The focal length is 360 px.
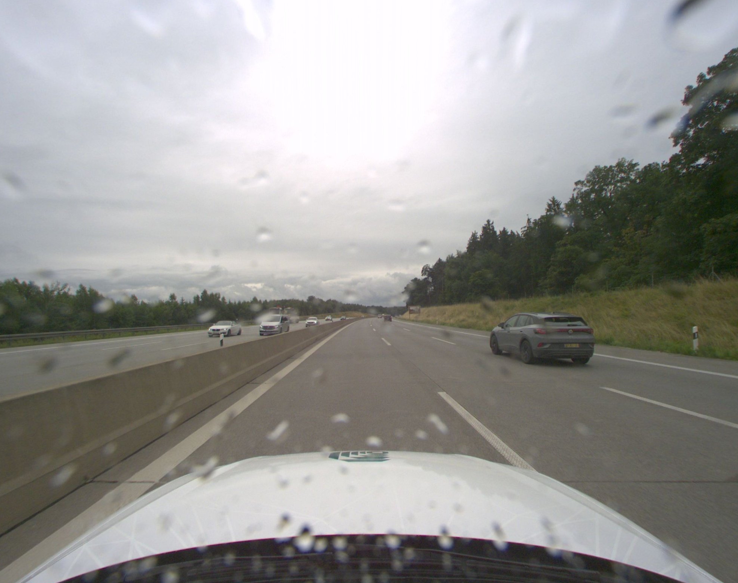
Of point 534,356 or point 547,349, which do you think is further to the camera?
point 534,356

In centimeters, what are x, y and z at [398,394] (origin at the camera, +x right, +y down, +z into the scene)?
(56, 197, 698)

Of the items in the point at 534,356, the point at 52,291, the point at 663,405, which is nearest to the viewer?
the point at 663,405

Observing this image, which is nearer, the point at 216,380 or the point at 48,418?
the point at 48,418

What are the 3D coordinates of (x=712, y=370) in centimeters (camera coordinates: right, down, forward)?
(891, 206, 978)

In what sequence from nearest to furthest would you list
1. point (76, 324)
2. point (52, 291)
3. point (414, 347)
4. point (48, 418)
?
1. point (48, 418)
2. point (414, 347)
3. point (52, 291)
4. point (76, 324)

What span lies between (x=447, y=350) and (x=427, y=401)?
9.75 meters

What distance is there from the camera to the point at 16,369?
11.8 metres

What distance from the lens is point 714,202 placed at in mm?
32361

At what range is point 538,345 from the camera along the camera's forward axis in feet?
35.1

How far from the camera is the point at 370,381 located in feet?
27.6

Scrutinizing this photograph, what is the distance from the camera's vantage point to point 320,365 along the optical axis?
36.0ft

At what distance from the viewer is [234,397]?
6.64 metres

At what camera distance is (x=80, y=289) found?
235 ft

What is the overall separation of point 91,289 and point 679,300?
90.3m

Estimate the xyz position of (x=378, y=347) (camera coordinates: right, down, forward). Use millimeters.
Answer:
(419, 2645, 17081)

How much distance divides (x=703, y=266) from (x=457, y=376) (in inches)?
1156

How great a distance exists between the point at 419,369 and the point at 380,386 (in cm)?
267

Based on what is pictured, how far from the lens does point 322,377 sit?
8979 millimetres

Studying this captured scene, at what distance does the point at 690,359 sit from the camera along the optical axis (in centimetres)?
1227

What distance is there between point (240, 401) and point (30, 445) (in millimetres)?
3717

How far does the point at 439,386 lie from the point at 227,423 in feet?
14.6

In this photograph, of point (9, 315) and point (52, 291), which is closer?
point (9, 315)
